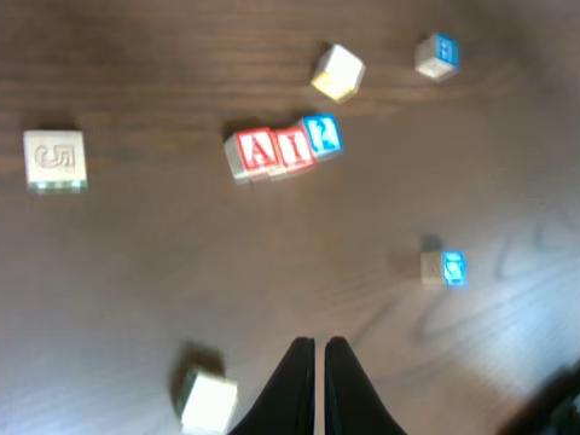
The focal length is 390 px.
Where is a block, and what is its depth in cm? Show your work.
Pixel: (54, 157)
Edge pixels: (54, 131), (56, 191)
Apparent span = √((56 - 54)² + (191 - 131)²) = 60 px
Actual span ≈ 3.6 cm
Distance = focal length · actual span / apparent span = 390 · 3.6 / 60 = 23.4 cm
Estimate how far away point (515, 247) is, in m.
0.482
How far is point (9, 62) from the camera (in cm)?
25.1
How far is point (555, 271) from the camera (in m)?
0.517
